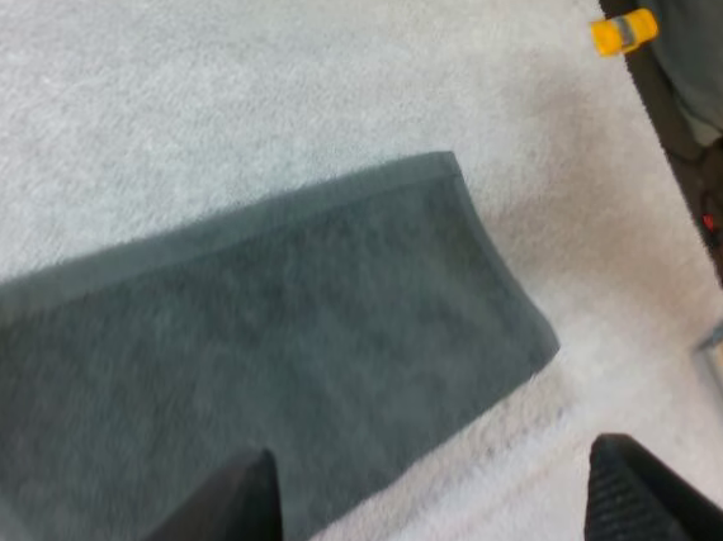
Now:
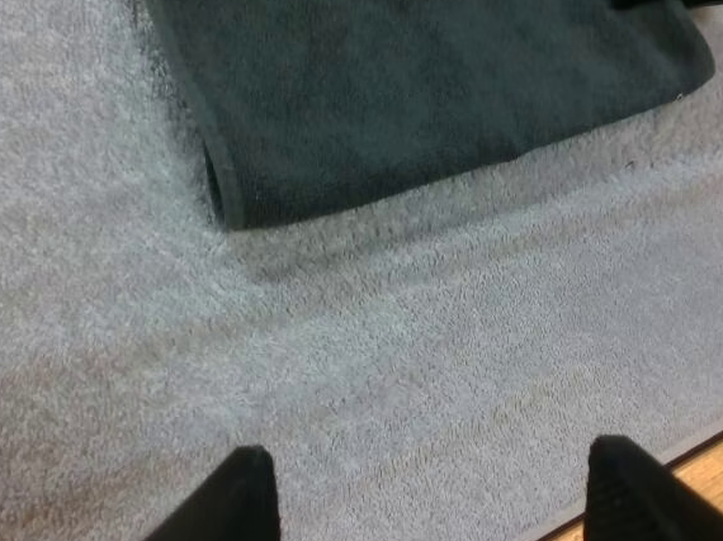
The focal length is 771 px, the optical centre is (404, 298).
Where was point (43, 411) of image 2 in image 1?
out of view
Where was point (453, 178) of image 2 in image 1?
[325, 525]
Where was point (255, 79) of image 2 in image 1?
[92, 476]
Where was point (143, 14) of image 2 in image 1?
out of view
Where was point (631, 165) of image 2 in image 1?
[490, 452]
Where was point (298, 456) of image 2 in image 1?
out of view
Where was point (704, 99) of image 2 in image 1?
[543, 364]
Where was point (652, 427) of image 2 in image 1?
out of view
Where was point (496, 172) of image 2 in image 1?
[367, 503]
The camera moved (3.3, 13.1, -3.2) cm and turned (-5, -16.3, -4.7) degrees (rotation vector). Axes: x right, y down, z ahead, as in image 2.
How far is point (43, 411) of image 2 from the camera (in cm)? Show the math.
Match in image 1: out of view, so can't triangulate
Depth ≈ 29.2 cm
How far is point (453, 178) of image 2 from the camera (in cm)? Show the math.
Match in image 1: (325, 525)
Lens distortion: small
Without the rotation = (325, 525) rotated by (5, 16.3, 4.7) degrees = (530, 457)
Parallax in y = 457 − 178 = 279 px
Pixels from centre = 457 − 298 = 159 px
Depth = (focal length × move down − pixels from centre × move ahead) / parallax = (771 × 13.1 − 159 × (-3.2)) / 279 = (10100.1 − (-508.8)) / 279 = 10608.9 / 279 = 38.0 cm
